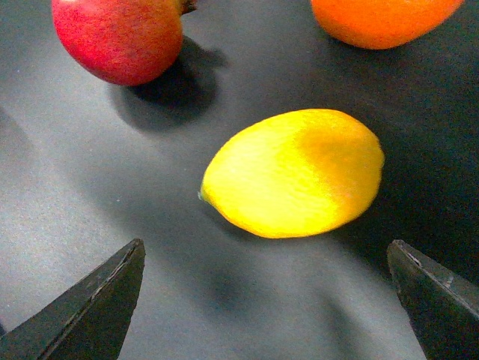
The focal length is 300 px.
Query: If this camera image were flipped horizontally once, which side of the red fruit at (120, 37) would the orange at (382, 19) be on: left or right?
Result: left
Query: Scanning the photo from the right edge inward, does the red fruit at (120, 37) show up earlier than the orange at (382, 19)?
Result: no
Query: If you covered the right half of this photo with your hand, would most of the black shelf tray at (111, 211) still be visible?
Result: yes
